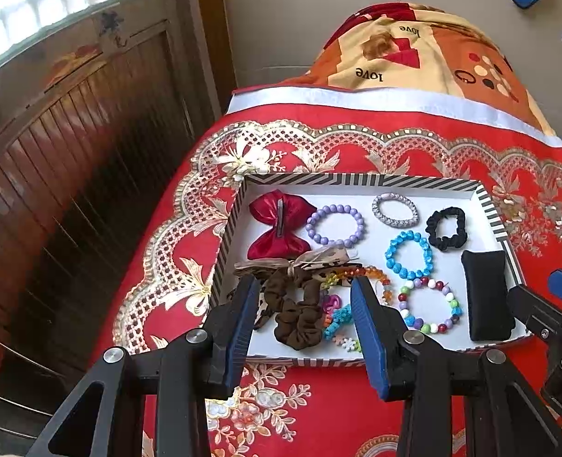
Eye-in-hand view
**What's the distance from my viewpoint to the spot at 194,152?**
Roughly 45 cm

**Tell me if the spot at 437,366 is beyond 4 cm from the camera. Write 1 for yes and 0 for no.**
1

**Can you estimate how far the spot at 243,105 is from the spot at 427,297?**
Roughly 43 cm

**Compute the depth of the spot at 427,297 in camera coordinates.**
Roughly 27 cm

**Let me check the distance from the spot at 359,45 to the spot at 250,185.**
Roughly 41 cm

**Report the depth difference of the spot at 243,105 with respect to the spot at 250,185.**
Roughly 11 cm

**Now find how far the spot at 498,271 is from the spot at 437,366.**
Roughly 26 cm

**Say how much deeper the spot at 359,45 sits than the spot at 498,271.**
Roughly 26 cm

